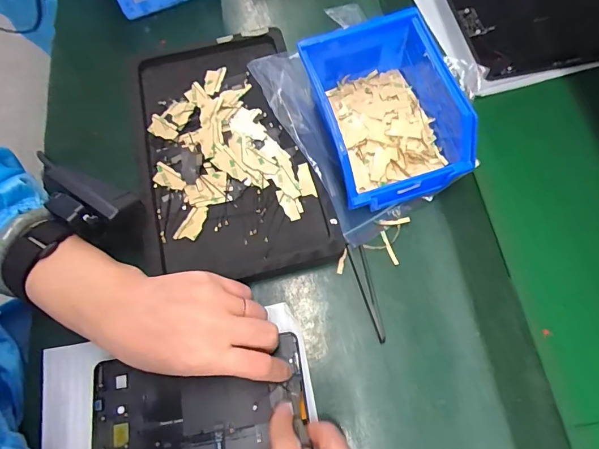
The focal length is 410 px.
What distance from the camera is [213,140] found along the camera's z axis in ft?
1.211

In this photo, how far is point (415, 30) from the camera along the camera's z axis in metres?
0.354

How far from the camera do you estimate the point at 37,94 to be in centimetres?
125.0

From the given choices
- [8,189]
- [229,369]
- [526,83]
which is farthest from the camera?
[526,83]

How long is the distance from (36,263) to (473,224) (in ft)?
1.097

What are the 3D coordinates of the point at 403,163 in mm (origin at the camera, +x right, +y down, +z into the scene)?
(88, -52, 346)

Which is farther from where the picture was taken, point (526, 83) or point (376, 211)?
point (526, 83)

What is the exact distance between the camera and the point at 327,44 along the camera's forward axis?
0.346 meters

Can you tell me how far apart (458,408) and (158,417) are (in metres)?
0.218

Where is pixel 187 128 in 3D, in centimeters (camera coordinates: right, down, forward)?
(-10.7, -9.1, 38.8)

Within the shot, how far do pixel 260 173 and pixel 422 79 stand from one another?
0.169 metres

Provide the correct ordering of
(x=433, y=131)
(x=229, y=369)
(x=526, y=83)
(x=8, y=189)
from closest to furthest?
1. (x=229, y=369)
2. (x=8, y=189)
3. (x=433, y=131)
4. (x=526, y=83)

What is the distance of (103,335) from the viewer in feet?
0.878

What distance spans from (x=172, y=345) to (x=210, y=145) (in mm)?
188

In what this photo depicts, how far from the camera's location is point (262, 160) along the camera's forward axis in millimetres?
363

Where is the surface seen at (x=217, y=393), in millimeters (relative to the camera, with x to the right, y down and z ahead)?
(-62, 127, 306)

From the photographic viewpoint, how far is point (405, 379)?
0.303 metres

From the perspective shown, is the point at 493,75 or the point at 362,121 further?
the point at 493,75

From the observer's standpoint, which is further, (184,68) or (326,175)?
(184,68)

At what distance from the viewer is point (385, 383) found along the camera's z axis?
11.94 inches

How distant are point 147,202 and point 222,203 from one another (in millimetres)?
61

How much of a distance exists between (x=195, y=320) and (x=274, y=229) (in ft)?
0.361

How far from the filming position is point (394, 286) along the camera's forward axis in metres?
0.330
